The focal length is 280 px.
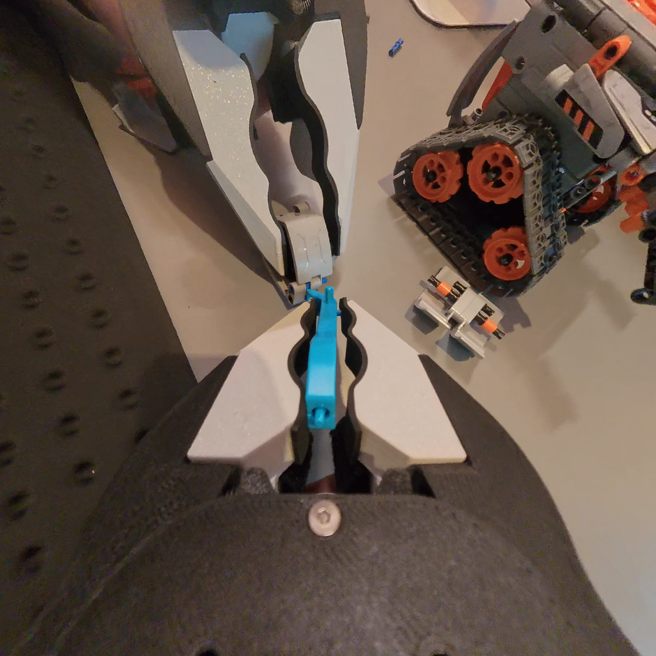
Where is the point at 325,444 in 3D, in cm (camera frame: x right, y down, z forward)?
(-0.1, 6.6, 15.6)

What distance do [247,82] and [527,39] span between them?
5.59 inches

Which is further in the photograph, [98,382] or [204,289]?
[204,289]

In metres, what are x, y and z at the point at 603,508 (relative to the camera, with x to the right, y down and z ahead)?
(0.175, 0.115, 0.175)

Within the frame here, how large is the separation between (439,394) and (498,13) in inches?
19.25

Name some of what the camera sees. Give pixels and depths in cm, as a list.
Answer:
- grey assembly (309, 252): 15.2 cm
- black studded mat (53, 319): 13.2 cm

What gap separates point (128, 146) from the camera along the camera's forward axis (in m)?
0.189

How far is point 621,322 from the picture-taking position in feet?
0.733

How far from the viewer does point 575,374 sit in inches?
7.90

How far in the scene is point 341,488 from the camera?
15.1 centimetres

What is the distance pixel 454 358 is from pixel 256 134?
0.194 m

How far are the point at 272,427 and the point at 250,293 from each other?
120mm

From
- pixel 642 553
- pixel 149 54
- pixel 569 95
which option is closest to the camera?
pixel 149 54

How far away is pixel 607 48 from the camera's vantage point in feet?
0.378

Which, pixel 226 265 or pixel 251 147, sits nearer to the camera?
pixel 251 147

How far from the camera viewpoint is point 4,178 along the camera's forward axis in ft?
0.480

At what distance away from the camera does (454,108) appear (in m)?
0.182

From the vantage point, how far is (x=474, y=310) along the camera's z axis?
18.5cm
